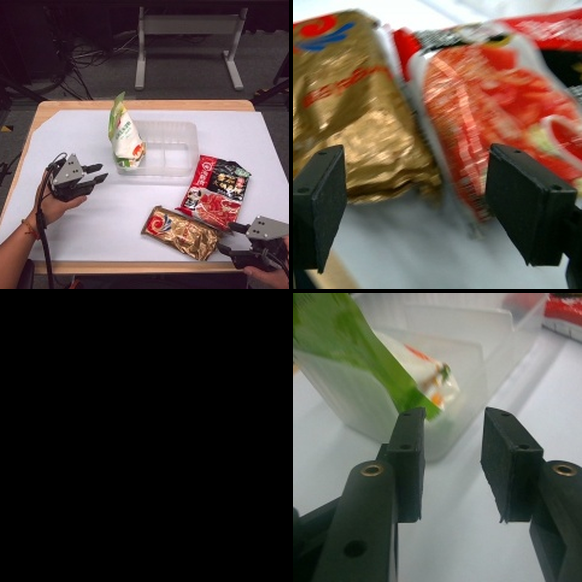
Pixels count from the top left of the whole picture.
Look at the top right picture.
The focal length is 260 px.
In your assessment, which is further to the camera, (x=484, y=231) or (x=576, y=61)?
(x=576, y=61)

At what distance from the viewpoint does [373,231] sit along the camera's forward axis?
0.469 feet

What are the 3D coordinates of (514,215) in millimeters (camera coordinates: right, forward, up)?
(23, 85, -22)

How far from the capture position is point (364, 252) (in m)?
0.14

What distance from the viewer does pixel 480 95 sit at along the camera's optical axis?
0.15m

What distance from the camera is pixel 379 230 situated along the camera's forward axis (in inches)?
5.67

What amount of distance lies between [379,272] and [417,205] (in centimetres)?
4.2

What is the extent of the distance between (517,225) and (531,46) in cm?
14.2

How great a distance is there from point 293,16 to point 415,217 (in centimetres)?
22.8

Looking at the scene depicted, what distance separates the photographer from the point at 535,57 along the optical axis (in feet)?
0.60

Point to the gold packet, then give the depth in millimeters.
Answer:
[351, 103], 146 millimeters

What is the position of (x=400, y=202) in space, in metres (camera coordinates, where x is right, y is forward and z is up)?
(-0.022, 0.154, -0.035)

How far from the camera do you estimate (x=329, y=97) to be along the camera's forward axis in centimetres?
15.2

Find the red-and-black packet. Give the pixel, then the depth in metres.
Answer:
(525, 108), 0.162 metres

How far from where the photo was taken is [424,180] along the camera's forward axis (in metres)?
0.13

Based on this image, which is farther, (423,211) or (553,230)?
(423,211)

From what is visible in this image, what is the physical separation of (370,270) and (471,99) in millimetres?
106

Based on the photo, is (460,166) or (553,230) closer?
(553,230)

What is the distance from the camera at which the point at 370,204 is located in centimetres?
15.1
